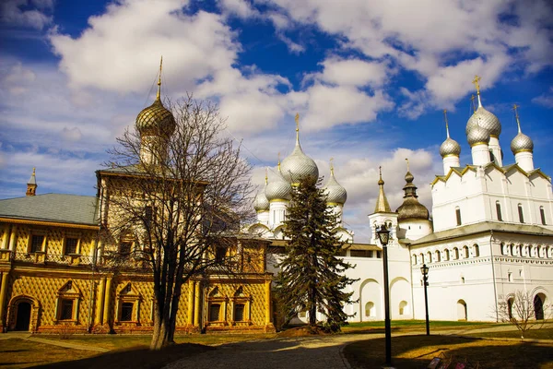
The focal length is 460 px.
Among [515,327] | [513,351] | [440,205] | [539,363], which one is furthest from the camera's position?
[440,205]

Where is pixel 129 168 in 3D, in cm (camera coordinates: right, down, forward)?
(-618, -68, 1933)

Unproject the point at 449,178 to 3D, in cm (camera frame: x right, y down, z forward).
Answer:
(1580, -55, 4206)

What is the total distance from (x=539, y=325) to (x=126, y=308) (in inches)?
934

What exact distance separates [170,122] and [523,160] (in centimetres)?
3589

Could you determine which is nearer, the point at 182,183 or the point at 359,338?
the point at 182,183

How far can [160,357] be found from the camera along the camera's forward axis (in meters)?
13.6

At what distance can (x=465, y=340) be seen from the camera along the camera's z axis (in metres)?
16.4

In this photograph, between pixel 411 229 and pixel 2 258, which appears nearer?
pixel 2 258

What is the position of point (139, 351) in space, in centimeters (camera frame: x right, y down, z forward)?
(-442, 537, 1485)

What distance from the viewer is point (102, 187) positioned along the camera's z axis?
1931 cm

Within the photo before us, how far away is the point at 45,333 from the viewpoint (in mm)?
23125

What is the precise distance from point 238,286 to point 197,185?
12419mm

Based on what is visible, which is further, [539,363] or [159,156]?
[159,156]

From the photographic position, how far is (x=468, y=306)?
34969 mm

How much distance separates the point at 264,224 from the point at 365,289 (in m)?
11.2

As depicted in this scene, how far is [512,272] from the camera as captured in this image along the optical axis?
3391 centimetres

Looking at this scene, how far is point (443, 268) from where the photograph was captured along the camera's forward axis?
126ft

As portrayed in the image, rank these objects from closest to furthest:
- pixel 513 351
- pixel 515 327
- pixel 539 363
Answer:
pixel 539 363
pixel 513 351
pixel 515 327

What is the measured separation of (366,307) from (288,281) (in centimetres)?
1681

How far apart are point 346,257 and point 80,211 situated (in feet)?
69.1

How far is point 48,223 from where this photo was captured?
24.8 meters

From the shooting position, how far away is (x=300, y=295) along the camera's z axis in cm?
2386
